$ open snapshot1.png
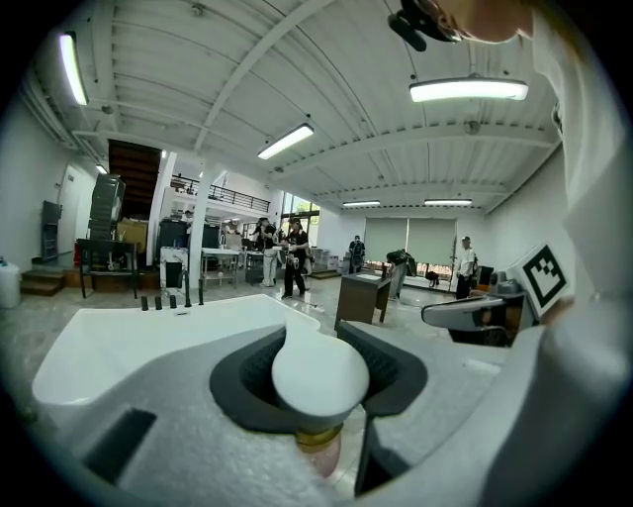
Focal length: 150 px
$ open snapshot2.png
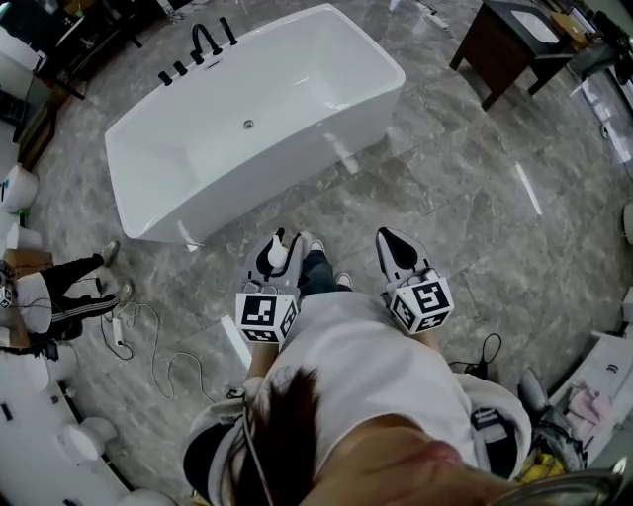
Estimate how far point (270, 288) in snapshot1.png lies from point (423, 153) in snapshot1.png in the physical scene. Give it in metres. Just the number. 4.18
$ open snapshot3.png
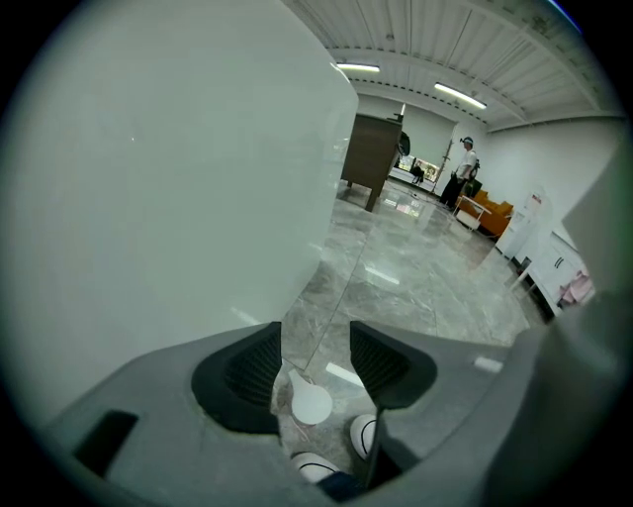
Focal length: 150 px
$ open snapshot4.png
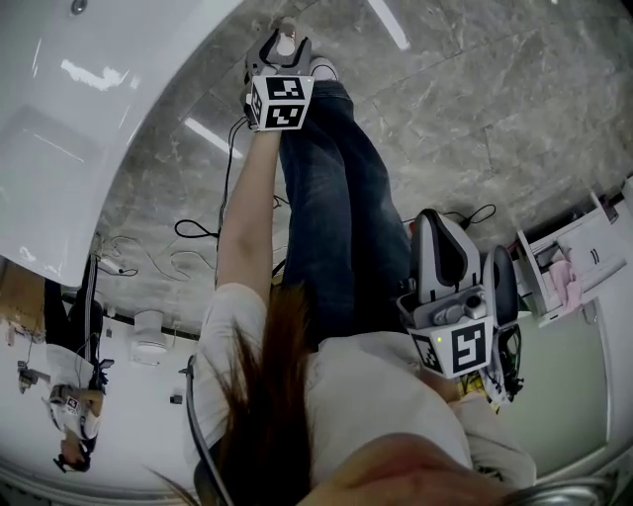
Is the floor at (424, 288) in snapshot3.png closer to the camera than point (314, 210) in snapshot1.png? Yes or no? yes
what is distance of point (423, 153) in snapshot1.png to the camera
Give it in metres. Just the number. 2.06
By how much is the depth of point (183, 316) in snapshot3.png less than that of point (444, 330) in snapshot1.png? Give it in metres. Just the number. 1.69
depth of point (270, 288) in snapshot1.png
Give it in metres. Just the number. 3.37
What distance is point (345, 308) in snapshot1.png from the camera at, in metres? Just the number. 1.79
